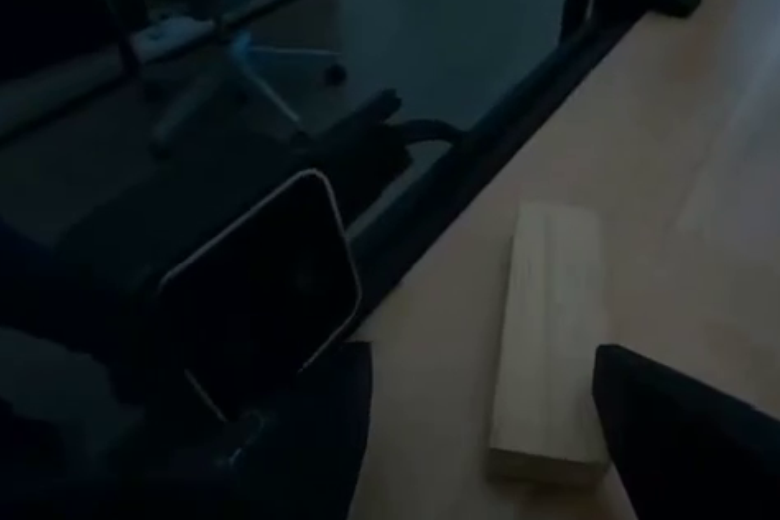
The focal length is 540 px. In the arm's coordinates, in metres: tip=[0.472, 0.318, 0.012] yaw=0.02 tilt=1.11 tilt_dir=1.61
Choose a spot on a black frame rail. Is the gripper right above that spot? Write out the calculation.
Black frame rail: at (474, 139)
Spot straight below the gripper: (490, 380)
Error right in the picture ~ 0.002 m
Error up in the picture ~ 0.104 m
Picture right, in the arm's axes = (cos(yaw), sin(yaw)) = (cos(0.02), sin(0.02)) = (1.000, 0.020)
Picture up, in the arm's axes = (-sin(yaw), cos(yaw)) = (-0.020, 1.000)
Move = error right * picture right + error up * picture up = 0.002 * (1.000, 0.020) + 0.104 * (-0.020, 1.000) = (0.000, 0.104) m
Goal = tip + move = (0.472, 0.318) + (0.000, 0.104) = (0.472, 0.422) m
Length of the move = sqrt(0.000**2 + 0.104**2) = 0.104 m
Lined up (within 0.02 m)? 0.104 >= 0.02, so no
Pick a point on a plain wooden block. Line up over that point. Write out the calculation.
Plain wooden block: at (547, 339)
Spot straight below the gripper: (490, 380)
Error right in the picture ~ 0.013 m
Error up in the picture ~ 0.010 m
Picture right, in the arm's axes = (cos(yaw), sin(yaw)) = (cos(0.02), sin(0.02)) = (1.000, 0.020)
Picture up, in the arm's axes = (-sin(yaw), cos(yaw)) = (-0.020, 1.000)
Move = error right * picture right + error up * picture up = 0.013 * (1.000, 0.020) + 0.010 * (-0.020, 1.000) = (0.013, 0.010) m
Goal = tip + move = (0.472, 0.318) + (0.013, 0.010) = (0.485, 0.328) m
Length of the move = sqrt(0.013**2 + 0.010**2) = 0.016 m
Lined up already (within 0.02 m)? 0.016 < 0.02, so yes
